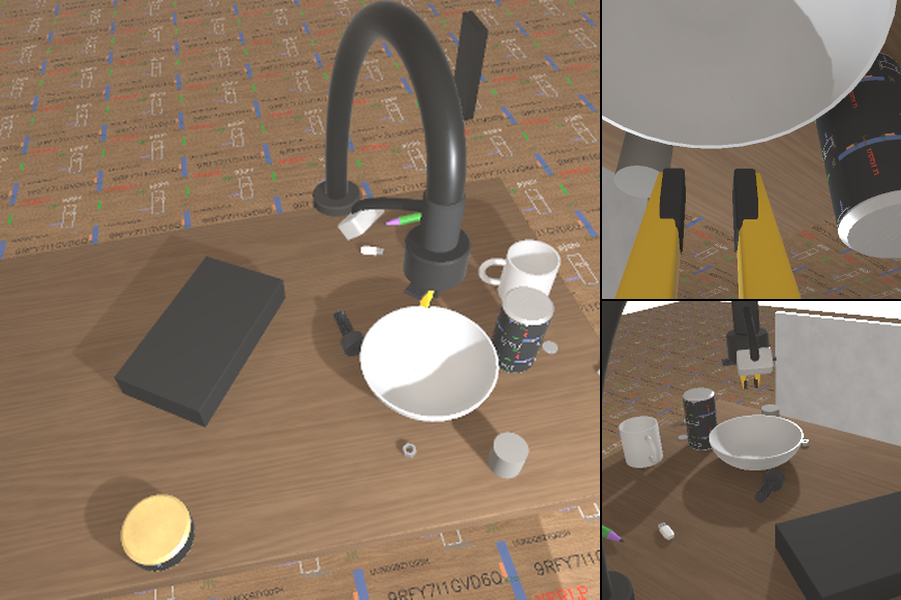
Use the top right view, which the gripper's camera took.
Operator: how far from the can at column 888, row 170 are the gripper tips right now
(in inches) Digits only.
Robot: 4.9
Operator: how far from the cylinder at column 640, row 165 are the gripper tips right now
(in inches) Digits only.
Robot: 7.6
